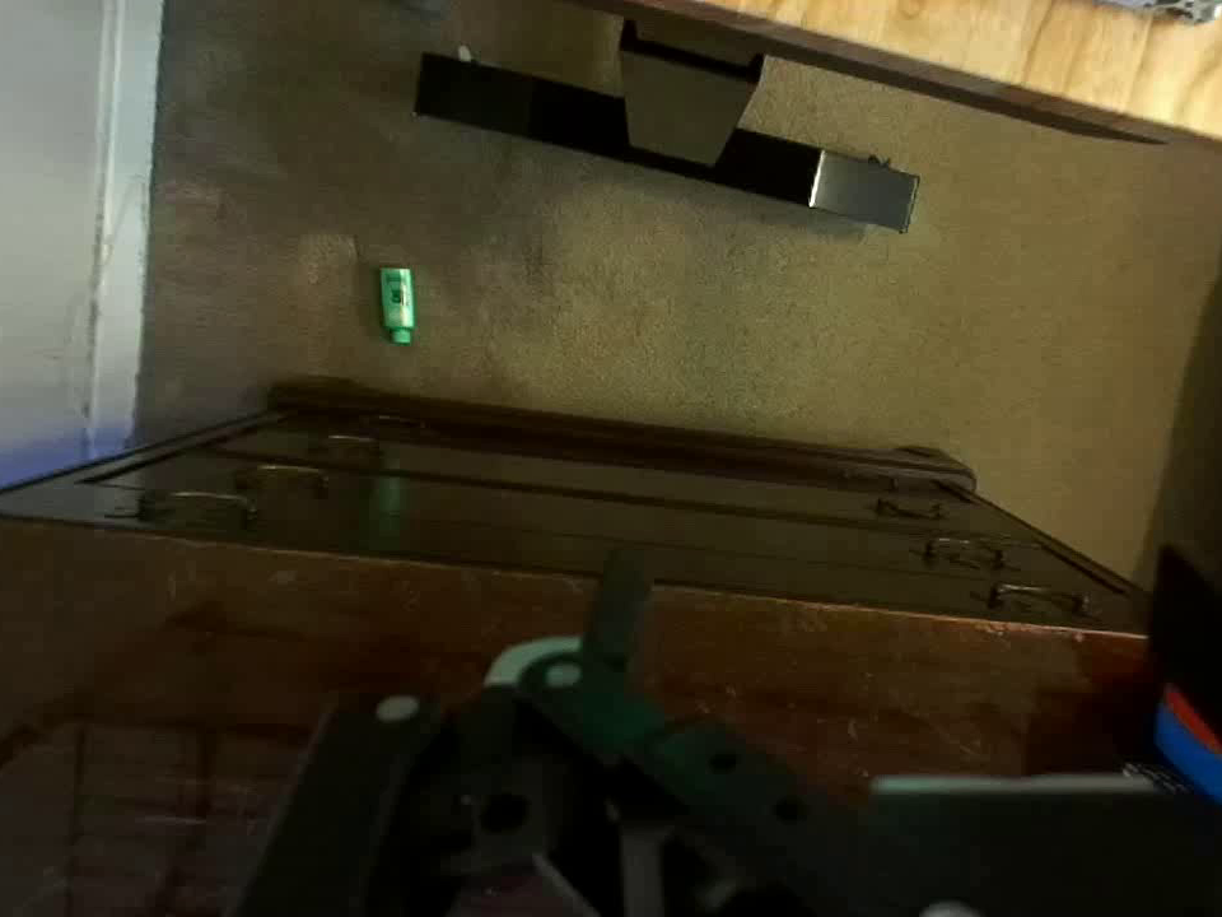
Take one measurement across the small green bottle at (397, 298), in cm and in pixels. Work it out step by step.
Real size ≈ 10.1 cm
Opposite edges: (396, 267), (400, 345)
Size in pixels = sqrt((400 - 396)^2 + (345 - 267)^2) = 78 px
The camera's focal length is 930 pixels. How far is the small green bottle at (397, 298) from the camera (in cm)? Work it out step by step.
Distance from the camera = focal length * real size / size in pixels = 930 * 10.1 / 78 = 120.4 cm
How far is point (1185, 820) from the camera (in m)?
0.092
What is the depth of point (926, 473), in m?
1.209
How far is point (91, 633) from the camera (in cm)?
52.8
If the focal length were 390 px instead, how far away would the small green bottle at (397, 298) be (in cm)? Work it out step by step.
Distance from the camera = focal length * real size / size in pixels = 390 * 10.1 / 78 = 50.5 cm
